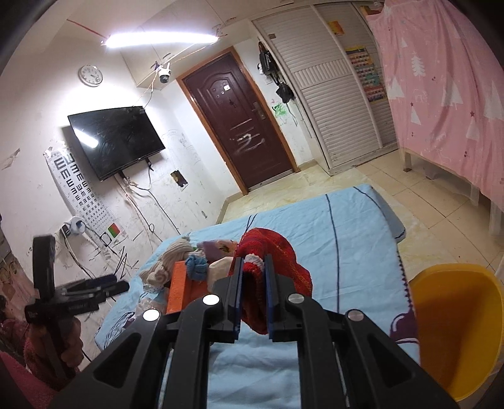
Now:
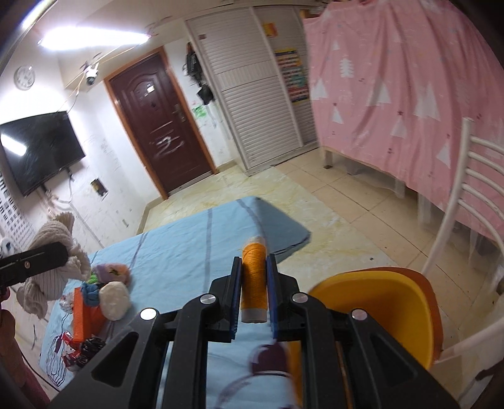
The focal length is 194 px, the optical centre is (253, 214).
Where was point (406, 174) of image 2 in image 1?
[480, 180]
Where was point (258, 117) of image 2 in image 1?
[338, 116]
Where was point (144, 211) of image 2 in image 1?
[223, 205]
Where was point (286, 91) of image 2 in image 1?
[362, 90]
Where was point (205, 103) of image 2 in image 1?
[284, 101]
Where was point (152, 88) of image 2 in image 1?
[228, 87]
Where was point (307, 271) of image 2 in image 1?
hidden
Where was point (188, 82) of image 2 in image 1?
[264, 81]
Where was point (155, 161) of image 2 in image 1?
[235, 157]
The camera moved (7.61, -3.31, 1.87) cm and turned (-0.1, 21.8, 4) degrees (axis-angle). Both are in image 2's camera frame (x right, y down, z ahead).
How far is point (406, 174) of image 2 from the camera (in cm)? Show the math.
Match in image 1: (480, 180)
Lens distortion: too large to triangulate
Depth by eye: about 88.8 cm
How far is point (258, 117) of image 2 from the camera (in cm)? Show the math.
Match in image 1: (338, 116)
Lens distortion: too large to triangulate
Depth by eye: about 190.8 cm
